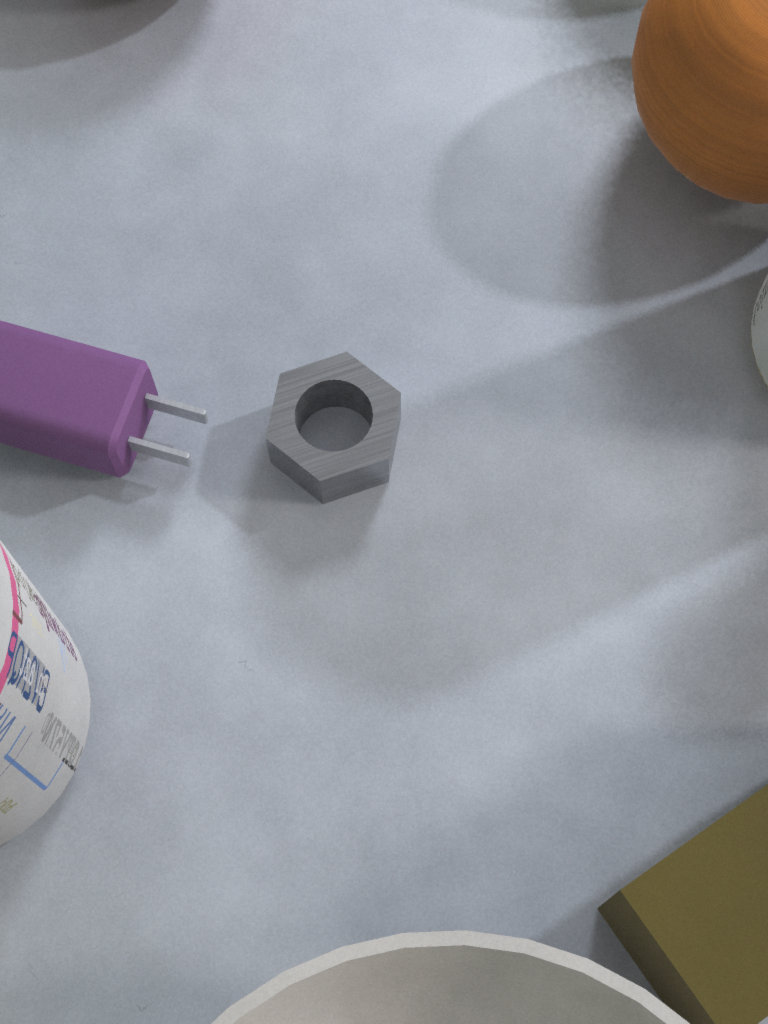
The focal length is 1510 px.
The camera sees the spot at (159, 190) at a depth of 43 centimeters.
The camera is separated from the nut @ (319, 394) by 40 centimeters.
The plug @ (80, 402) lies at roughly 38 centimeters from the camera.
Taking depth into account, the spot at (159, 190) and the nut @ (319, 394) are 8 centimeters apart.
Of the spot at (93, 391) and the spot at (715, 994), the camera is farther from the spot at (93, 391).
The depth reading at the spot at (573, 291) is 42 centimeters.
